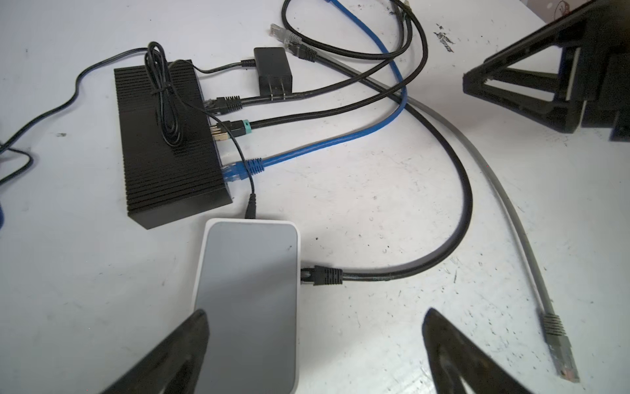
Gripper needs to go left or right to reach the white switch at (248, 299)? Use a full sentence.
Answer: The side of the gripper that the white switch at (248, 299) is on is the left.
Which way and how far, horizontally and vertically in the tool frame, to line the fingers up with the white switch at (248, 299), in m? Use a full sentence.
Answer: To center the white switch at (248, 299) on the tool axis, the gripper moves 0.041m to the left and 0.037m down.
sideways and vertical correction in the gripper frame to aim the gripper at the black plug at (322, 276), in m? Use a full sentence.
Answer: Aligning the claw with the black plug at (322, 276) in the gripper frame takes 0.008m to the right and 0.040m down.
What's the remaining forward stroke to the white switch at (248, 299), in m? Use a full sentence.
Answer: The fingertips would draw level with the white switch at (248, 299) after a forward move of 0.040m.
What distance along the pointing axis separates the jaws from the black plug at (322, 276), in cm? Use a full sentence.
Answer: Projected onto the approach axis, the distance from the fingertips to the black plug at (322, 276) comes to 6.1cm.
